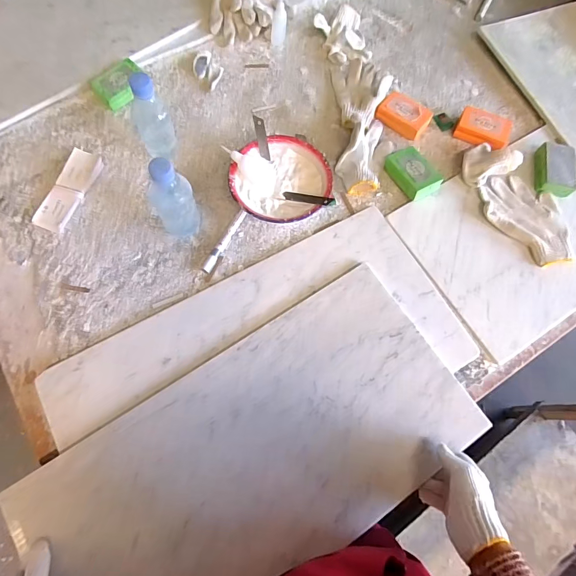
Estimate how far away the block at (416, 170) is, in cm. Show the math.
Opposite edges: (394, 151), (431, 194)
True size ≈ 10.2 cm
Apparent size = √((431 − 394)² + (194 − 151)²) = 57 px
Focal length ≈ 380 px
Depth = focal length × true size / apparent size = 380 × 10.2 / 57 = 68.0 cm
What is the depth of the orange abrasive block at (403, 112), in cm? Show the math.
Opposite edges: (382, 101), (425, 129)
True size ≈ 10.0 cm
Apparent size = √((425 − 382)² + (129 − 101)²) = 51 px
Depth = focal length × true size / apparent size = 380 × 10.0 / 51 = 74.5 cm
